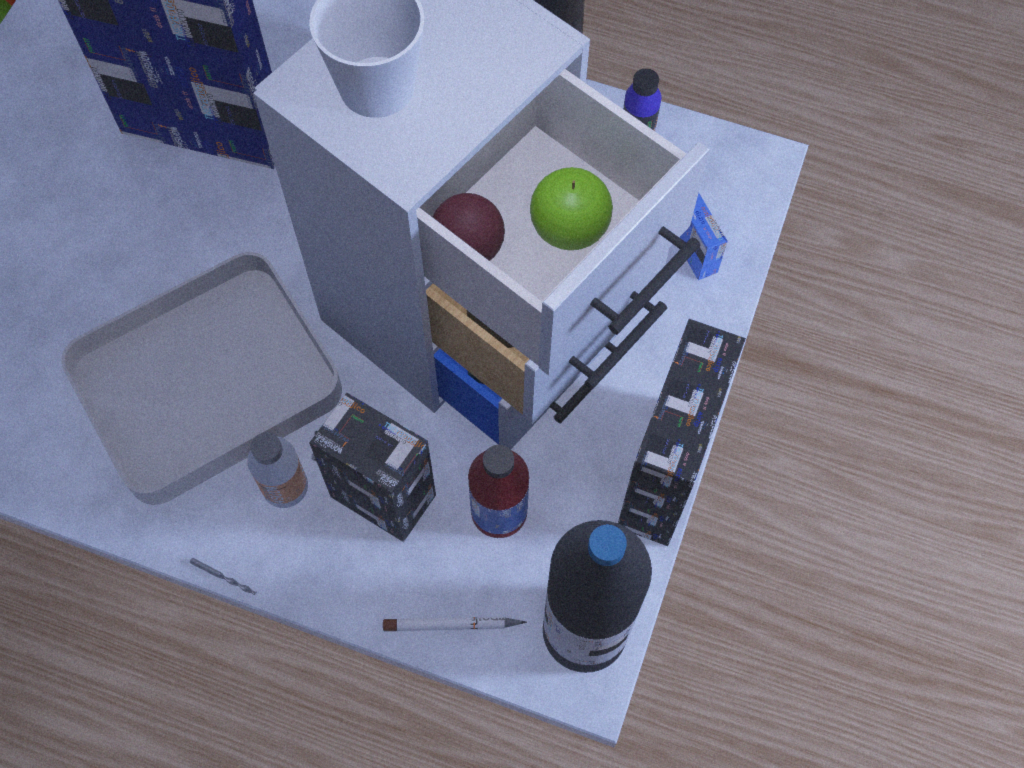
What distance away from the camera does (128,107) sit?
147.0 cm

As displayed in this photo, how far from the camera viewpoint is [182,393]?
4.552 feet

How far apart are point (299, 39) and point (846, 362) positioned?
105.0 centimetres

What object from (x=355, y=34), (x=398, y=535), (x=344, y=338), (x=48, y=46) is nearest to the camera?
(x=355, y=34)

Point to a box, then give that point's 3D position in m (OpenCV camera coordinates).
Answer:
(679, 431), at (0.156, 0.044, 1.158)

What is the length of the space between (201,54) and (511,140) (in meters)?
0.39

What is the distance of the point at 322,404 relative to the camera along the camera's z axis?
4.452 ft

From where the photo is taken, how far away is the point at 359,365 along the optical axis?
4.612 feet

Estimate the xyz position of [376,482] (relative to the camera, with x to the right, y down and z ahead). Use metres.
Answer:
(-0.128, 0.093, 1.177)

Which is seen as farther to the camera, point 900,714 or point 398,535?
point 900,714

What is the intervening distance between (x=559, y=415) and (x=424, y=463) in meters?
0.16

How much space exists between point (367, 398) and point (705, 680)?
2.586ft

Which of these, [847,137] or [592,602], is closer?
[592,602]

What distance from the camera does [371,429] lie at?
3.933 ft

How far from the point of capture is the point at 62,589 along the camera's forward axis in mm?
1923

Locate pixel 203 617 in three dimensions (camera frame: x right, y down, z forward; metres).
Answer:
(-0.472, 0.357, 1.906)

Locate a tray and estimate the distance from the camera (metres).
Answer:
(200, 376), 1.396 metres

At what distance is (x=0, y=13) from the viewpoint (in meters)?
1.94

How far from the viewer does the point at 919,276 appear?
2155 millimetres
